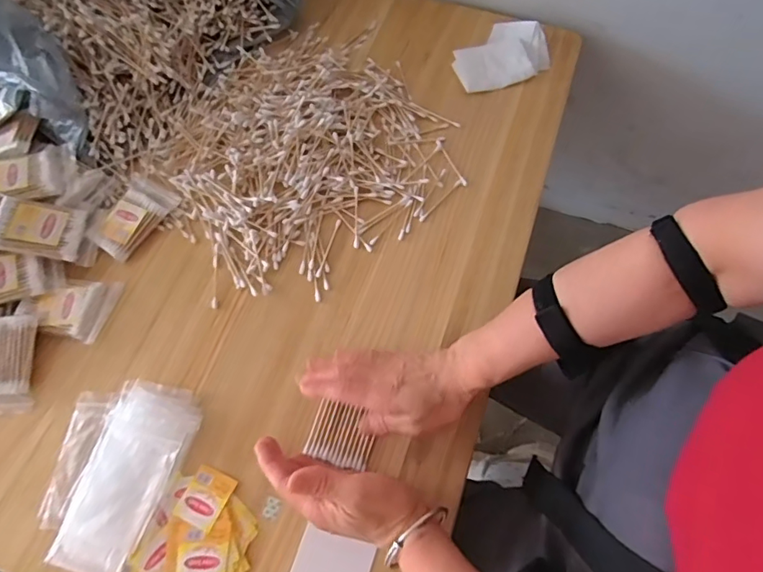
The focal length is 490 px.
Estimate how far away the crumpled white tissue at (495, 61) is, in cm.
61.0
